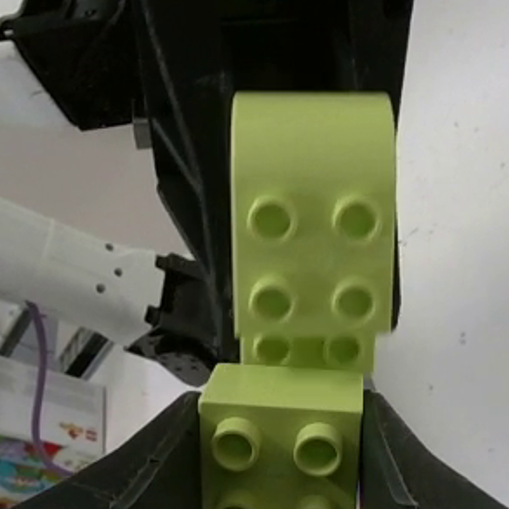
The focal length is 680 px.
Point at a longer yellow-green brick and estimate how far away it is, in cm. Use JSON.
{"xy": [311, 228], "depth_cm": 13.2}
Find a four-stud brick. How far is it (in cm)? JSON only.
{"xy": [280, 462], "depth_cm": 13.2}
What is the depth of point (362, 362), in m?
0.143
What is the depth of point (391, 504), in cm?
8.7
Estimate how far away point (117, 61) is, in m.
0.283
